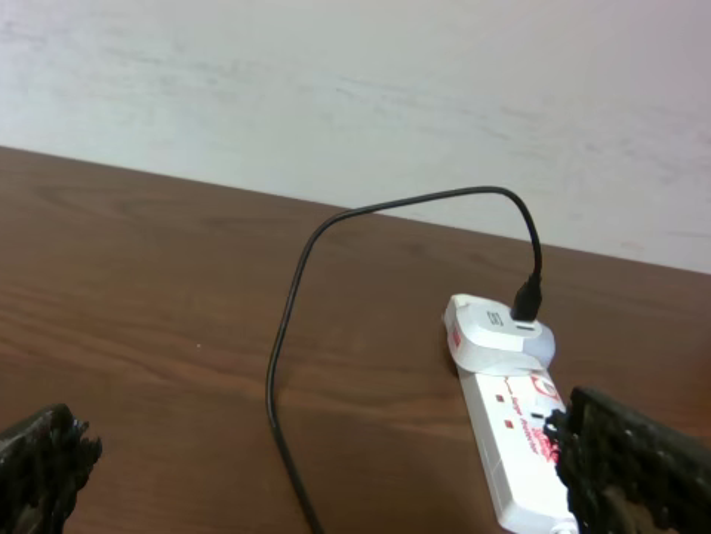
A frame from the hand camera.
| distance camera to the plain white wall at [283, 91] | 0.563 metres. |
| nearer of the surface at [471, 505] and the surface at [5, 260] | The surface at [471, 505]. |
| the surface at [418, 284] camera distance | 0.504 metres. |
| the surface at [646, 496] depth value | 0.077 metres. |
